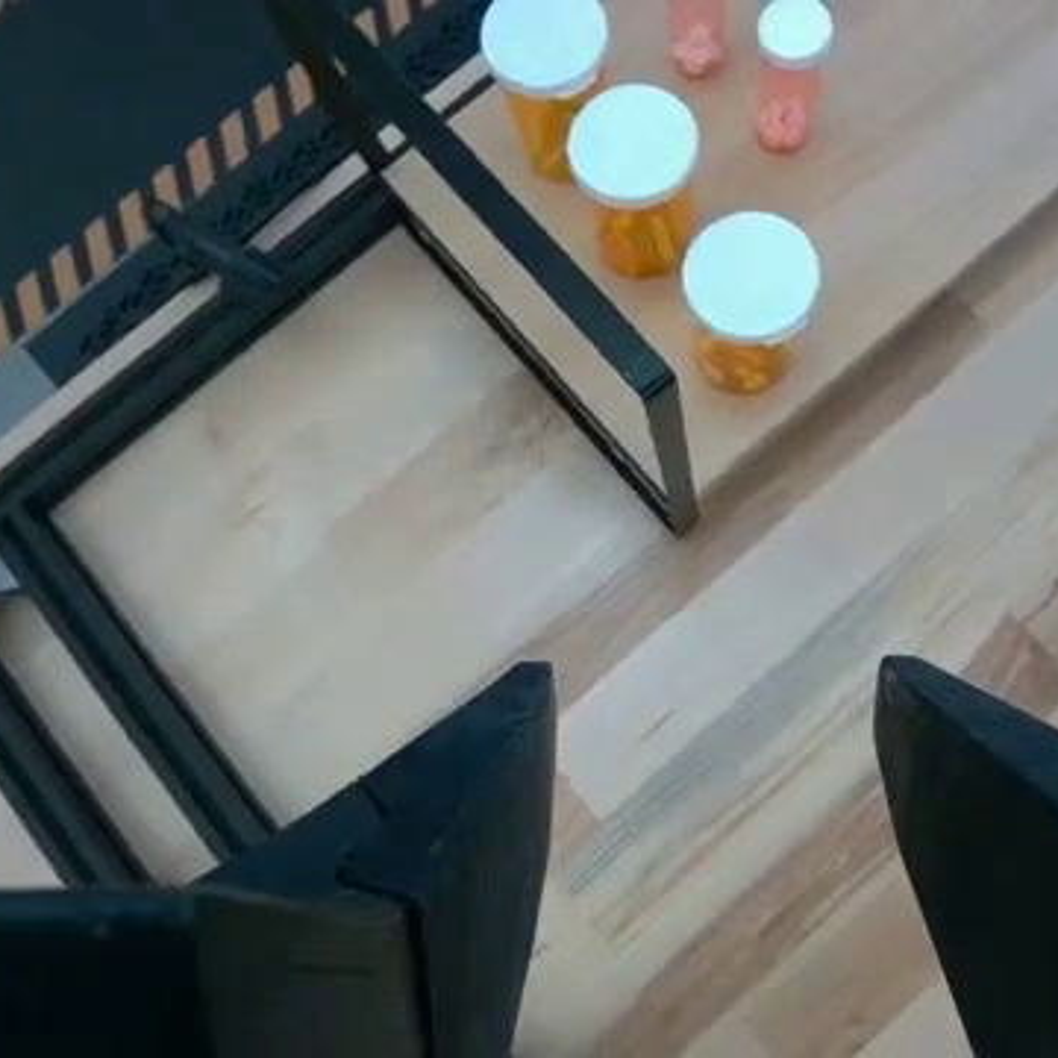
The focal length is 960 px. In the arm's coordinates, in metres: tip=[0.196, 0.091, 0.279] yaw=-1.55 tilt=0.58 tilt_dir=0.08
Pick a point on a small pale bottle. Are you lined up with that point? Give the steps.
Small pale bottle: pixel (803, 57)
Going straight down, the gripper lands at: (685, 747)
Error right in the image ≈ 0.046 m
Error up in the image ≈ 0.236 m
Image right, in the arm's axes = (cos(yaw), sin(yaw)) = (cos(-1.55), sin(-1.55)) = (0.021, -1.000)
Image up, in the arm's axes = (-sin(yaw), cos(yaw)) = (1.000, 0.021)
Move = error right · image right + error up · image up = 0.046 · (0.021, -1.000) + 0.236 · (1.000, 0.021) = (0.237, -0.041) m
New position = tip + move = (0.196, 0.091) + (0.237, -0.041) = (0.433, 0.050) m
Length of the move = √(0.237² + (-0.041)²) = 0.241 m
Lined up (within 0.02 m)? 0.241 ≥ 0.02, so no
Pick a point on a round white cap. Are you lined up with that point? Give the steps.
Round white cap: pixel (750, 265)
Going straight down, the gripper lands at: (685, 747)
Error right in the image ≈ 0.024 m
Error up in the image ≈ 0.155 m
Image right, in the arm's axes = (cos(yaw), sin(yaw)) = (cos(-1.55), sin(-1.55)) = (0.021, -1.000)
Image up, in the arm's axes = (-sin(yaw), cos(yaw)) = (1.000, 0.021)
Move = error right · image right + error up · image up = 0.024 · (0.021, -1.000) + 0.155 · (1.000, 0.021) = (0.156, -0.021) m
New position = tip + move = (0.196, 0.091) + (0.156, -0.021) = (0.352, 0.070) m
Length of the move = √(0.156² + (-0.021)²) = 0.157 m
Lined up (within 0.02 m)? 0.157 ≥ 0.02, so no
